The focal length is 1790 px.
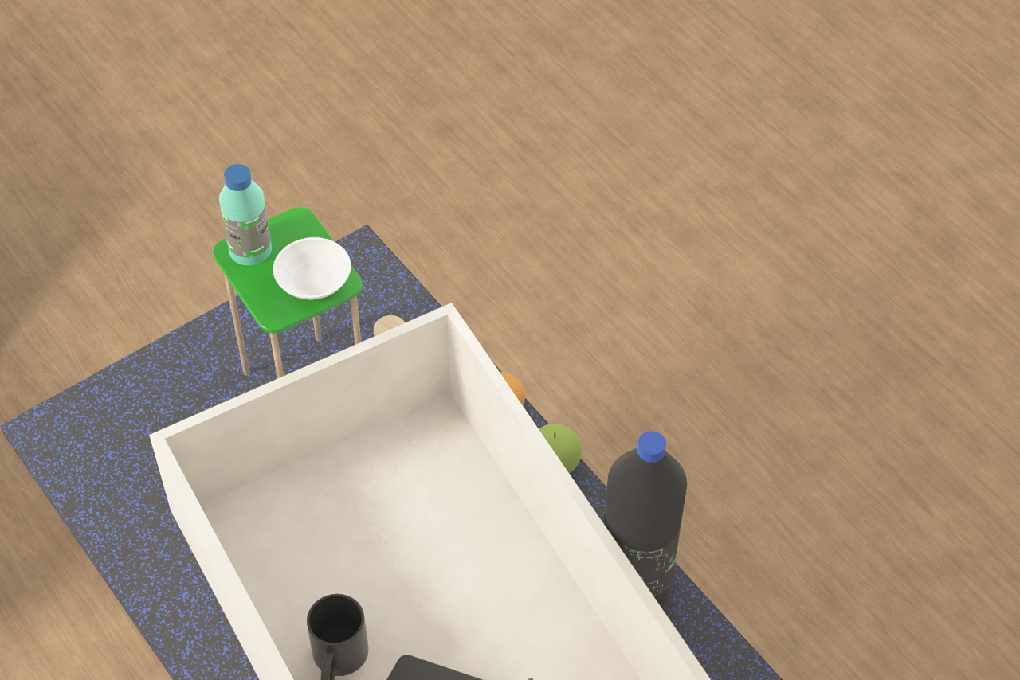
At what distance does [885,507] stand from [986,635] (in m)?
0.273

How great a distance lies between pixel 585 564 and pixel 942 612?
102.4 centimetres

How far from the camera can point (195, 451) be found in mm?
2136

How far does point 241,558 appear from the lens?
2182 mm

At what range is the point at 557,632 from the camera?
6.967 feet

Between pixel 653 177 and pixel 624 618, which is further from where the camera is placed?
pixel 653 177

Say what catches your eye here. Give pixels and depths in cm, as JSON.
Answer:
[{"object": "bowl", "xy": [311, 267], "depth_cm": 212.6}, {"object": "mug", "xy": [337, 635], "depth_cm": 211.6}]

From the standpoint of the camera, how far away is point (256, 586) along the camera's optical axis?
215.9 centimetres

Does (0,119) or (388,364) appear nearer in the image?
(388,364)

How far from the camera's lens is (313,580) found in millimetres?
2164

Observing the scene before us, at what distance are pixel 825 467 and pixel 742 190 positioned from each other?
2.085 ft

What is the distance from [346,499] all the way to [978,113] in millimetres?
1870

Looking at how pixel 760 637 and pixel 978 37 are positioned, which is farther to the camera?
pixel 978 37

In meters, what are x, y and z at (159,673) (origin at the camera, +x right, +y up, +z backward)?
(-0.554, -0.527, -2.833)

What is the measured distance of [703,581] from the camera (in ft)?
9.628

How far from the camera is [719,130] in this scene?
3.536 m

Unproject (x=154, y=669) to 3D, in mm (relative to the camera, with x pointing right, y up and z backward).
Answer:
(-562, -522, -2837)

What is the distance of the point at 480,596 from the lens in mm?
2152
